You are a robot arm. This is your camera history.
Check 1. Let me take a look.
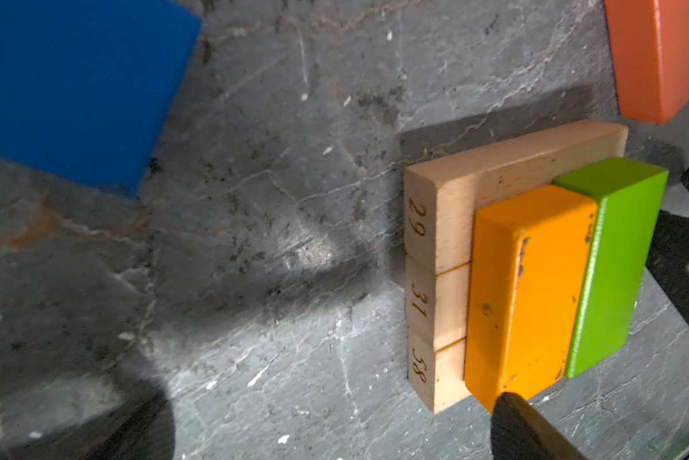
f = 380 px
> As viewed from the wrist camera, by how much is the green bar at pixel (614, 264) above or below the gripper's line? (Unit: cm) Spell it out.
Up: two centimetres
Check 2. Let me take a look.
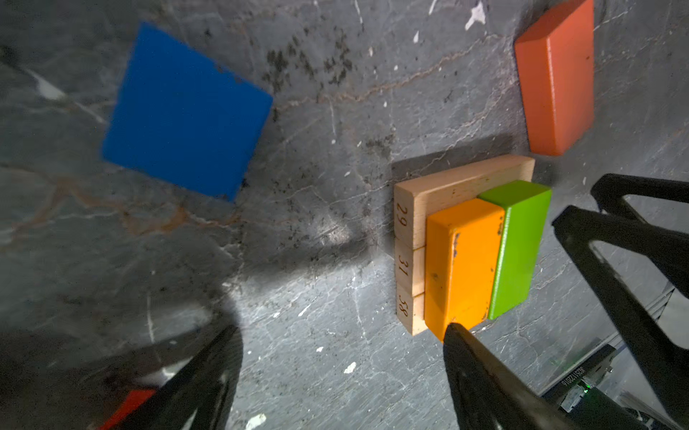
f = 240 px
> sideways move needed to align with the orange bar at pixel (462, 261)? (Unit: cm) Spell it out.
Right: five centimetres
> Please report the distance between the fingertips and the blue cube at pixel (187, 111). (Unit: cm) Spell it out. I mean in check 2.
Nine centimetres
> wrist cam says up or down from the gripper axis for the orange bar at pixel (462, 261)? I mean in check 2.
Up
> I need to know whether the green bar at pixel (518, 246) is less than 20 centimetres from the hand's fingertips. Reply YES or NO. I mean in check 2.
YES
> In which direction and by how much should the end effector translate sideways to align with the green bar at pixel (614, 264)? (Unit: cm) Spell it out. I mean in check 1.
Right: eight centimetres
